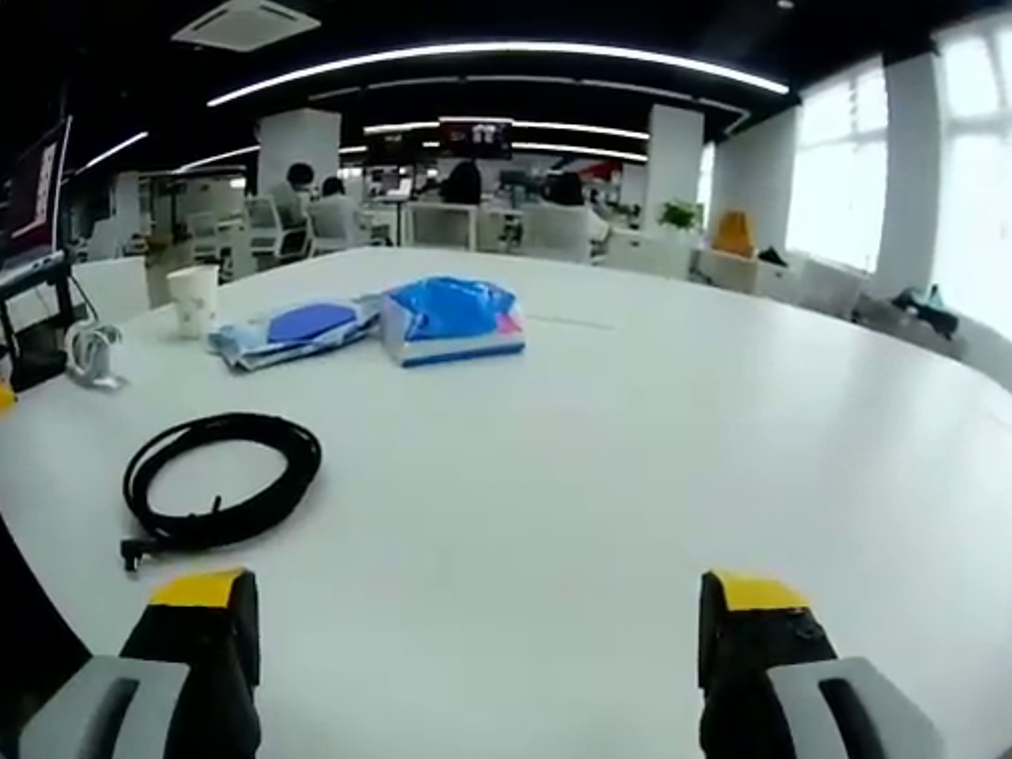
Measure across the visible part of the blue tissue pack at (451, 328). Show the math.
Real size ≈ 8.5 cm
Opposite edges: (445, 277), (456, 359)
Apparent size = √((456 − 445)² + (359 − 277)²) = 83 px
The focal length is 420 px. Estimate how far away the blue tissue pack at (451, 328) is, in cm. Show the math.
Distance from the camera = focal length × real size / apparent size = 420 × 8.5 / 83 = 43.0 cm
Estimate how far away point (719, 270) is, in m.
2.65
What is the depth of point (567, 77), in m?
3.79
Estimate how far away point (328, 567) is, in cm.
18.5
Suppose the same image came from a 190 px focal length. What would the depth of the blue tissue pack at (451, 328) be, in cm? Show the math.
Distance from the camera = focal length × real size / apparent size = 190 × 8.5 / 83 = 19.5 cm
